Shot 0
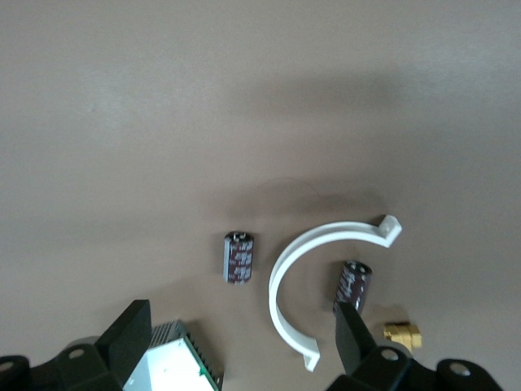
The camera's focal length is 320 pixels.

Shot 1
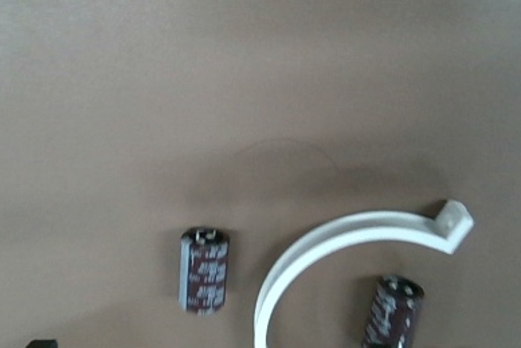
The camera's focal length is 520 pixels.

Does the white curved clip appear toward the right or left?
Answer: Right
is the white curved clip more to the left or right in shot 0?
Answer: Right
